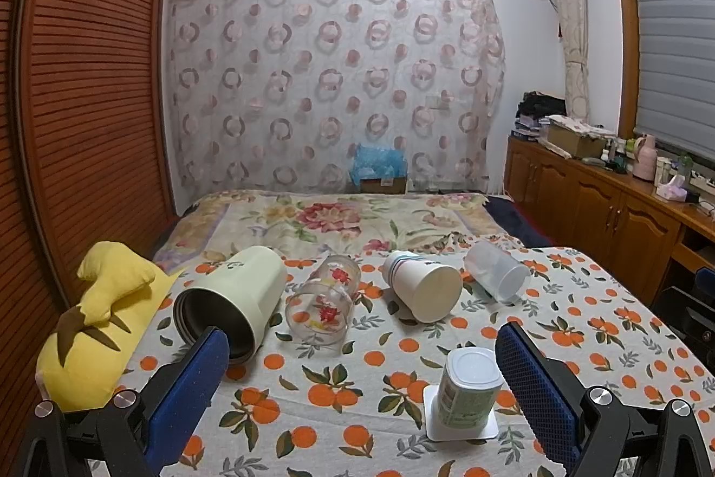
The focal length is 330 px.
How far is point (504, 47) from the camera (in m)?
1.988
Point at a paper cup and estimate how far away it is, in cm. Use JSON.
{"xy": [424, 287], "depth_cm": 35.0}
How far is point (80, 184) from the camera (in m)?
0.663
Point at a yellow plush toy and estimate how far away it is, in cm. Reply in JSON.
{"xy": [92, 326], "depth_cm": 40.8}
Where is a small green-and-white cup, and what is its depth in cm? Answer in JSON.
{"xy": [466, 394], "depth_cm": 21.4}
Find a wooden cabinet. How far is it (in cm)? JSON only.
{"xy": [634, 218], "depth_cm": 114.9}
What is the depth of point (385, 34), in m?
1.917
